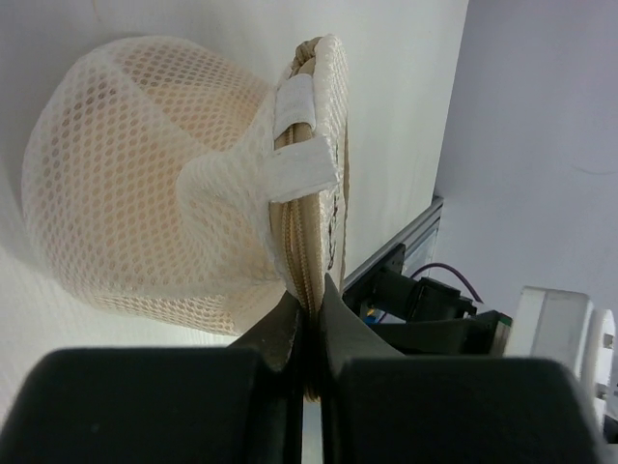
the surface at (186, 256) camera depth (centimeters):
16.1
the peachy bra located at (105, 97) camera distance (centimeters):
16.8
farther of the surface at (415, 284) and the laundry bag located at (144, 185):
surface at (415, 284)
